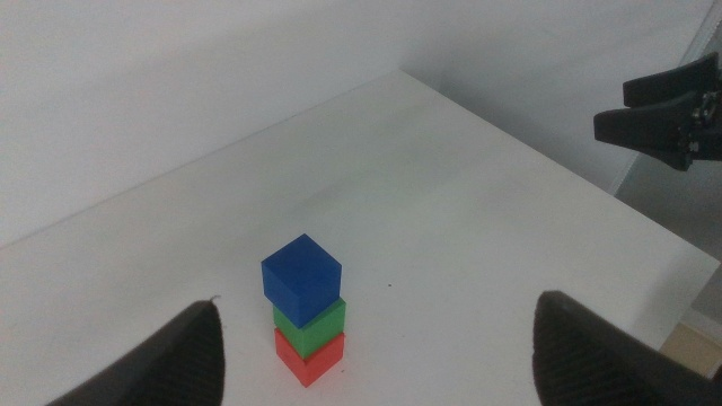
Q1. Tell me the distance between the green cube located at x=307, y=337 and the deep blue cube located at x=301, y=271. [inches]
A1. 2.7 in.

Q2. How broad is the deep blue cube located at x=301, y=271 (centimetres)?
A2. 6.9 cm.

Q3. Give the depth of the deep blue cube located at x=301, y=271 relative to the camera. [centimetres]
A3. 43.0 cm.

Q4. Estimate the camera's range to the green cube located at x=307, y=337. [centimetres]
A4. 45.7 cm.

